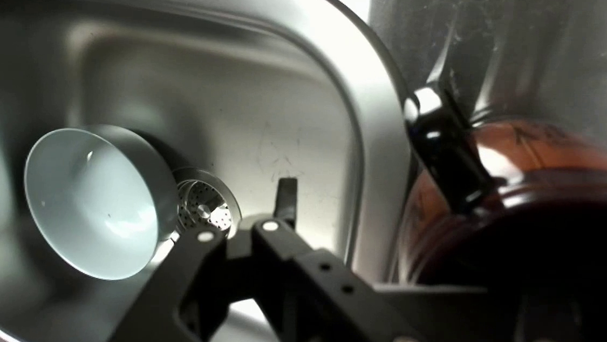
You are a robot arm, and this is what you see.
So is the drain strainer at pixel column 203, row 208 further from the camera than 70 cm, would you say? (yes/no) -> no
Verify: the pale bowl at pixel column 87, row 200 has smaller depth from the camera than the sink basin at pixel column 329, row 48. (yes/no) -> no
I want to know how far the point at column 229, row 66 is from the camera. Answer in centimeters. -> 39.6
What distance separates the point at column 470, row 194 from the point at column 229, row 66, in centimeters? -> 31.1
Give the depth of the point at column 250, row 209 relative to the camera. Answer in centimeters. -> 44.2
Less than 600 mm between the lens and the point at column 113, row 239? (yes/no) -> yes
